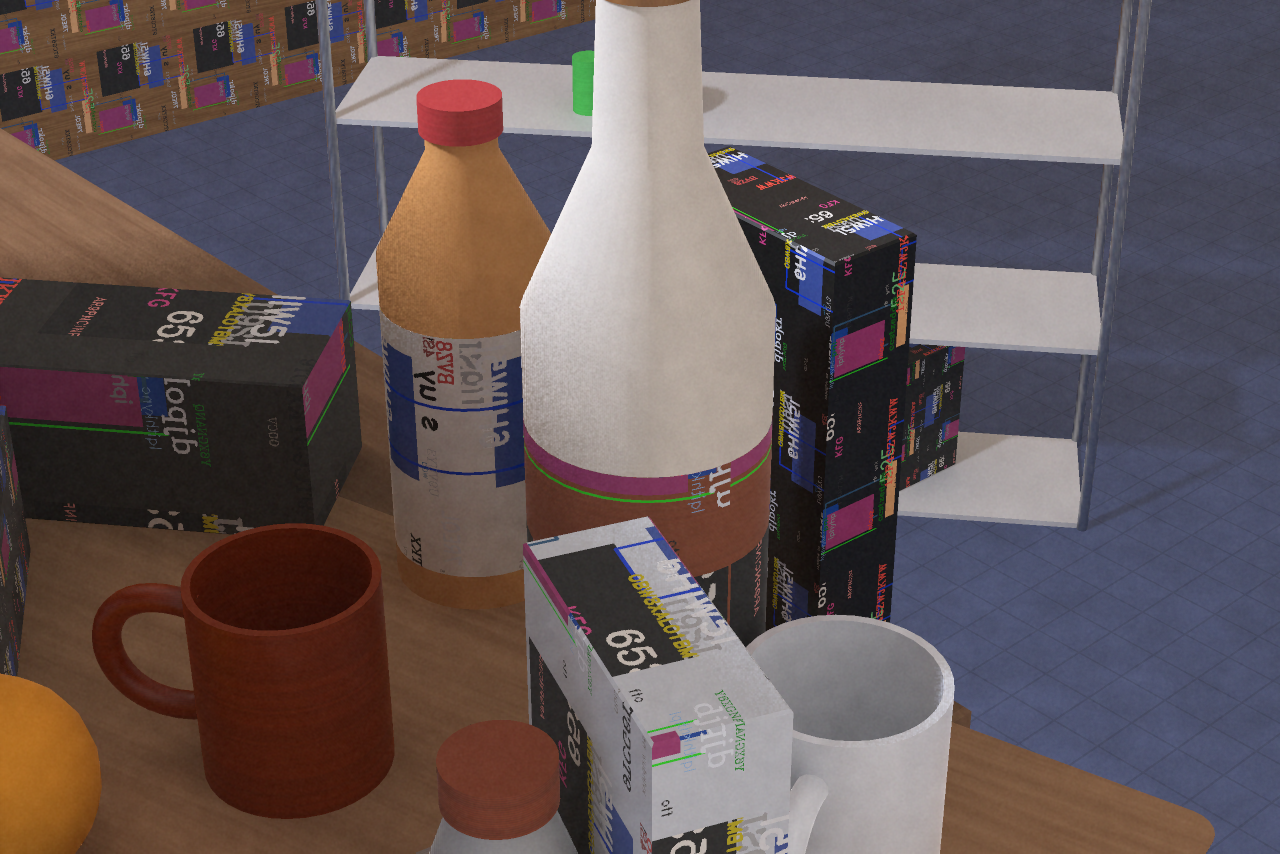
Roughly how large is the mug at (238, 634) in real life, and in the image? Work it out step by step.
Physical size ≈ 9.4 cm
Edges: (231, 535), (252, 814)
Size in the image = √((252 - 231)² + (814 - 535)²) = 280 px
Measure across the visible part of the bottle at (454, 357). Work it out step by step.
Physical size ≈ 20.2 cm
Edges: (437, 603), (475, 80)
Size in the image = √((475 - 437)² + (603 - 80)²) = 524 px
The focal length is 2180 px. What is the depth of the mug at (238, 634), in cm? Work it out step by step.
Distance from the camera = focal length · physical size / size in the image = 2180 · 9.4 / 280 = 73.2 cm
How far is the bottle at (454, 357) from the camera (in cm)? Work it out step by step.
Distance from the camera = focal length · physical size / size in the image = 2180 · 20.2 / 524 = 84.0 cm
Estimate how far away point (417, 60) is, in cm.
238.8
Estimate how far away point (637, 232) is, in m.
0.61
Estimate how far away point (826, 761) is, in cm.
62.9
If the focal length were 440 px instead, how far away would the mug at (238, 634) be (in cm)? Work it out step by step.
Distance from the camera = focal length · physical size / size in the image = 440 · 9.4 / 280 = 14.8 cm
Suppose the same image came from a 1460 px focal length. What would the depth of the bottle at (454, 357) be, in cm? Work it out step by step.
Distance from the camera = focal length · physical size / size in the image = 1460 · 20.2 / 524 = 56.3 cm
